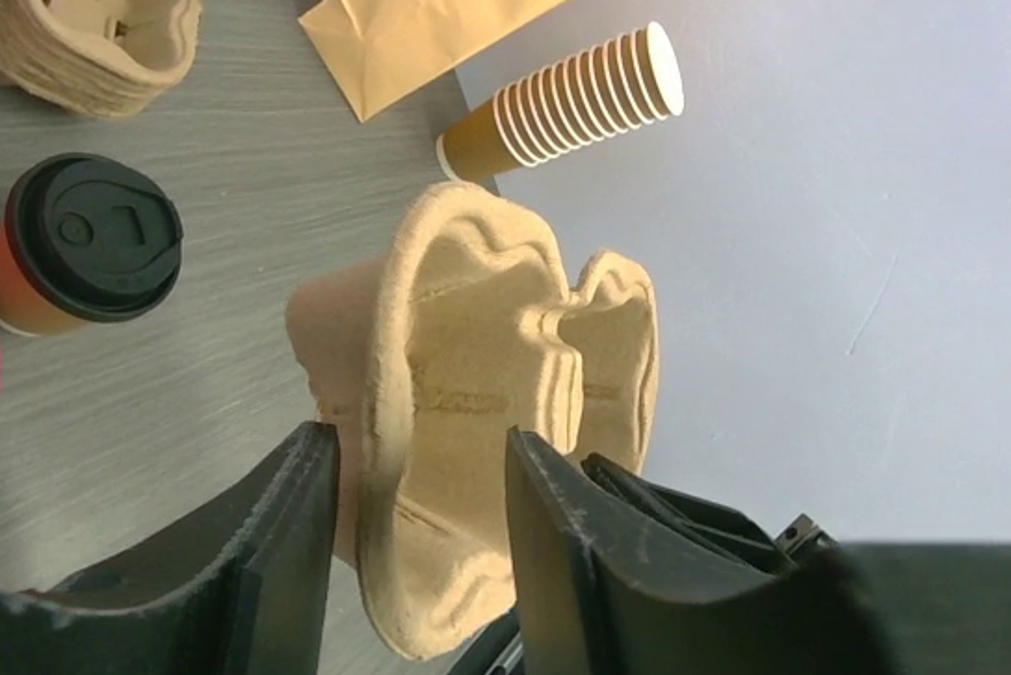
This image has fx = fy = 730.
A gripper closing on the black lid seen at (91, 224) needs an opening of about 8 centimetres.
